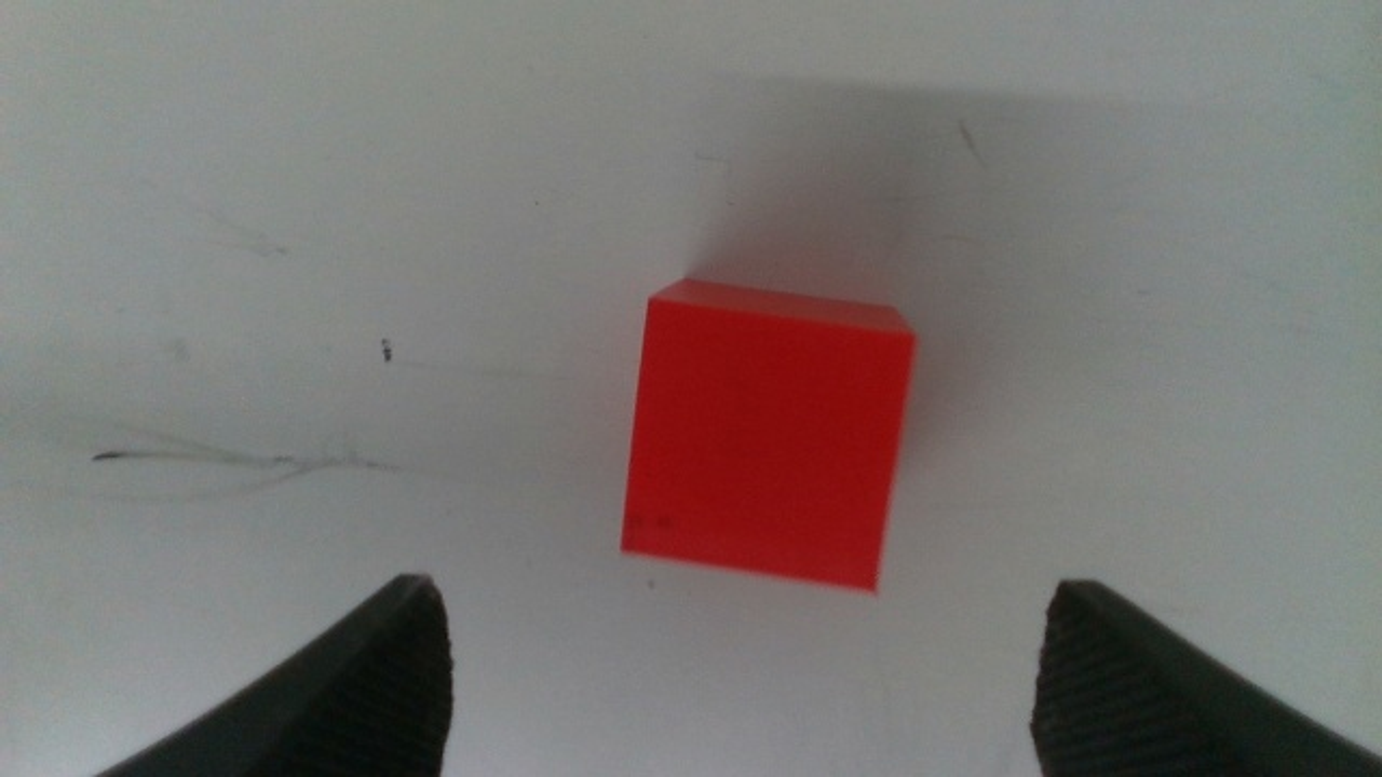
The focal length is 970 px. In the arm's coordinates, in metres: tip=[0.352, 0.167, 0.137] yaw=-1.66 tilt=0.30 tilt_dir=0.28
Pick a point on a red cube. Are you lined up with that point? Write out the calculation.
Red cube: at (774, 370)
Spot straight below the gripper: (759, 546)
Offset right in the image ~ 0.002 m
Offset up in the image ~ 0.032 m
Image right, in the arm's axes = (cos(yaw), sin(yaw)) = (cos(-1.66), sin(-1.66)) = (-0.089, -0.996)
Image up, in the arm's axes = (-sin(yaw), cos(yaw)) = (0.996, -0.089)
Move = offset right * image right + offset up * image up = 0.002 * (-0.089, -0.996) + 0.032 * (0.996, -0.089) = (0.032, -0.005) m
New position = tip + move = (0.352, 0.167) + (0.032, -0.005) = (0.384, 0.162) m
Distance to move = sqrt(0.032**2 + (-0.005)**2) = 0.032 m
Lined up (within 0.02 m)? 0.032 >= 0.02, so no
